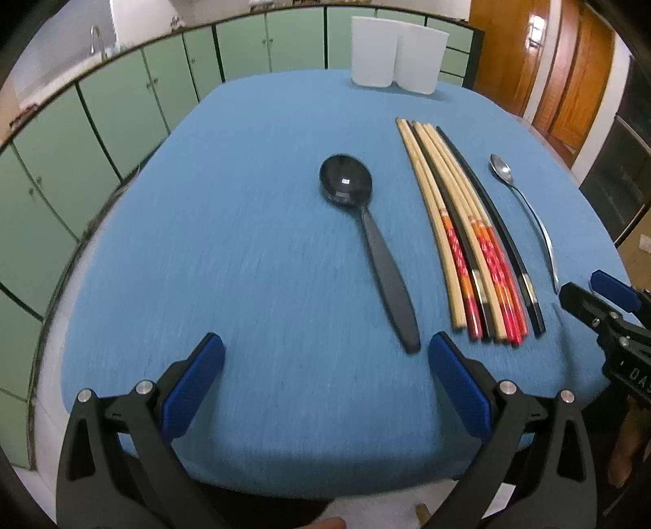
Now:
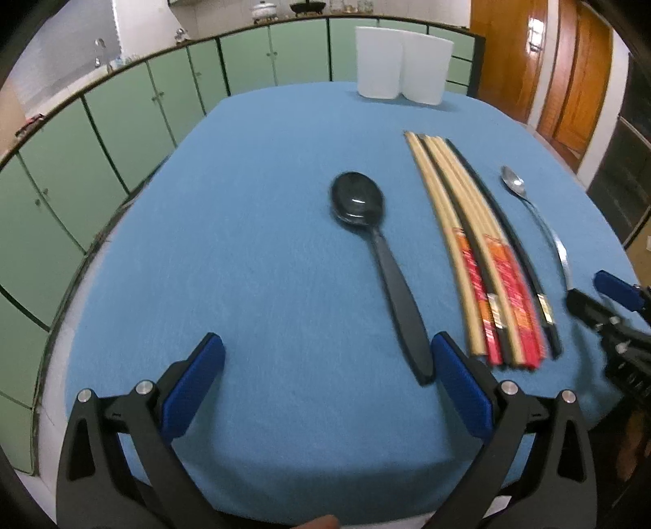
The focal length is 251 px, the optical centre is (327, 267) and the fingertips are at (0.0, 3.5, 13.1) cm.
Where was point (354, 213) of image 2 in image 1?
[343, 192]
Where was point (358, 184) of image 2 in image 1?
[347, 166]
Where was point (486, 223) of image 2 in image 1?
[471, 205]
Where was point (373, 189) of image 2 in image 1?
[362, 170]
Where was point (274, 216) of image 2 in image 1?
[266, 197]
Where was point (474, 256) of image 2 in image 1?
[459, 235]
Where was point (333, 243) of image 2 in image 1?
[322, 222]
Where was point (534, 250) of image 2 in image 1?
[518, 234]
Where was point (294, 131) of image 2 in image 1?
[287, 116]
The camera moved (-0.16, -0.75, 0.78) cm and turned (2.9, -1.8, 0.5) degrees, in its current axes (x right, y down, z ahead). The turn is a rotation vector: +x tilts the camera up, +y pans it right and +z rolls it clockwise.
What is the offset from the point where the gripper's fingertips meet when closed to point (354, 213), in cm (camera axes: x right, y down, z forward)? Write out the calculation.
In image 1: (343, 192)
Lens distortion: small
With the camera's turn undone = (343, 192) rotated by (-2.9, 1.8, -0.5) degrees = (350, 205)
Disparity in y = 205 - 213 = -8 px, too small to triangulate
Estimated depth ≈ 15.4 cm
Right of the camera = (x - centre x) * depth / focal length = (354 - 327) * 15.4 / 251 = 1.7 cm
Down from the camera = (y - centre y) * depth / focal length = (213 - 267) * 15.4 / 251 = -3.3 cm
From the fingertips = (right, down, depth) - fingertips = (1.7, -3.3, 15.4) - (0.0, 3.5, 13.1) = (1.7, -6.8, 2.3) cm
Between the fingers? no
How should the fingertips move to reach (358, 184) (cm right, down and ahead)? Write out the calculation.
In image 1: (347, 166)
Lens distortion: small
With the camera's turn undone = (347, 166) rotated by (-2.9, 1.8, -0.5) degrees = (354, 180)
Disparity in x = 354 - 358 = -4 px, too small to triangulate
Estimated depth ≈ 16.3 cm
Right of the camera ≈ 2.1 cm
Down from the camera ≈ -5.6 cm
From the fingertips = (right, down, depth) - fingertips = (2.1, -5.6, 16.3) - (0.0, 3.5, 13.1) = (2.1, -9.1, 3.2) cm
Between the fingers? no
